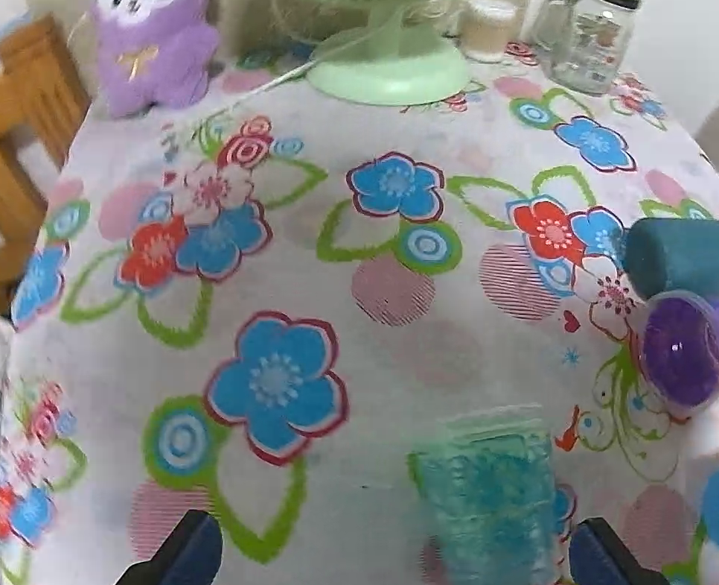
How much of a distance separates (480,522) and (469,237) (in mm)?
209

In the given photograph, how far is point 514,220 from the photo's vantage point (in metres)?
0.336

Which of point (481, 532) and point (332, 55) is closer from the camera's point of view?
point (481, 532)

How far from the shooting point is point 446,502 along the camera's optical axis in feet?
0.581

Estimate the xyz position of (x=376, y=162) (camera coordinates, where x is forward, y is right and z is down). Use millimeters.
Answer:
(370, 12, -109)

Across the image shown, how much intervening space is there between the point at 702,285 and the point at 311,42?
1.430 feet

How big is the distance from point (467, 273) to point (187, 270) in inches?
7.72

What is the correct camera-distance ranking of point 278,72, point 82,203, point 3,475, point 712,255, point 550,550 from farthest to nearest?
point 278,72 > point 82,203 > point 712,255 > point 3,475 > point 550,550

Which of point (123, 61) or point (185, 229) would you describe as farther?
point (123, 61)

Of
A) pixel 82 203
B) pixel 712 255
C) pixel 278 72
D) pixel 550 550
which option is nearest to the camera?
pixel 550 550

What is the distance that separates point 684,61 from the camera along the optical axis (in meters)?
0.554

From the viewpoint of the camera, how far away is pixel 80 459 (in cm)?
23.7

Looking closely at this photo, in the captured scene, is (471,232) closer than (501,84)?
Yes

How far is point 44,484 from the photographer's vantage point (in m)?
0.227

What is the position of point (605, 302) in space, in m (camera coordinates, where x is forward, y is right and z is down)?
(0.294, 0.174, 0.001)

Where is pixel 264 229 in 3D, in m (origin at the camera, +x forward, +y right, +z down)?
(0.332, -0.070, -0.048)

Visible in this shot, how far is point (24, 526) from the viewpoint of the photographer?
0.689ft

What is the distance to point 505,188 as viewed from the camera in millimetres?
355

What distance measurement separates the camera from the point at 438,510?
181mm

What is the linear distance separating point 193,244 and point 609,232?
324 mm

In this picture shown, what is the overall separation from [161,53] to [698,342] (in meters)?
0.512

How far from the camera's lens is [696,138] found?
69.9 cm

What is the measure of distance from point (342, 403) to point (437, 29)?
490 millimetres
